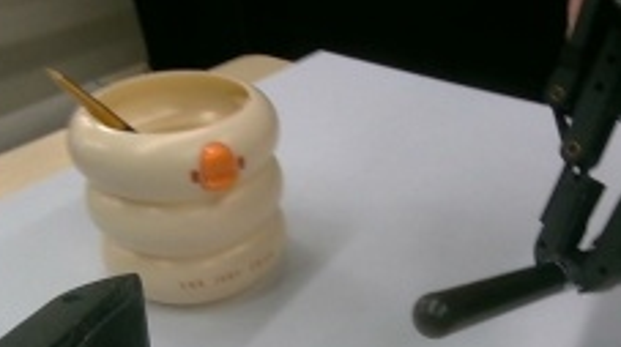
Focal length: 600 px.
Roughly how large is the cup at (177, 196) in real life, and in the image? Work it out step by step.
Physical size ≈ 12.8 cm
Endpoints: (170, 71), (183, 303)
Size in the image = √((183 - 170)² + (303 - 71)²) = 232 px
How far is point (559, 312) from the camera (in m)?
0.323
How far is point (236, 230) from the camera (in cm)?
29.9
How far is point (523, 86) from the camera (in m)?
1.013
